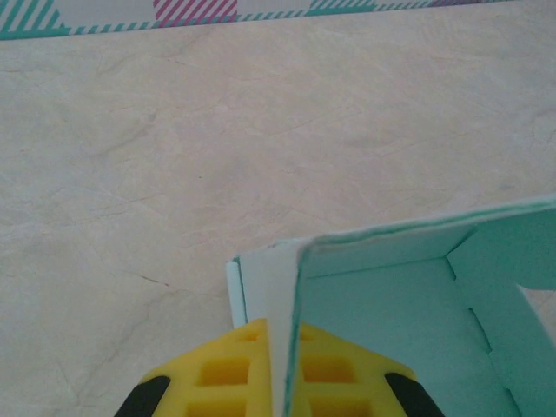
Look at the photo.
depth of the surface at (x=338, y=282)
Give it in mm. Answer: Looks like 210 mm.
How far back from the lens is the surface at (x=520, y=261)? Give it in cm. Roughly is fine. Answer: About 19 cm from the camera.
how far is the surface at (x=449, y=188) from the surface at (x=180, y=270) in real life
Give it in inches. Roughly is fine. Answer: roughly 8 in
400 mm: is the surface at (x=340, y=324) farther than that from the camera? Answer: No
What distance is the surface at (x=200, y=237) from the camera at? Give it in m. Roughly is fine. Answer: I'd say 0.22 m.
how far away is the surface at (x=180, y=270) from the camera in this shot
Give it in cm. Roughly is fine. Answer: Its depth is about 21 cm.
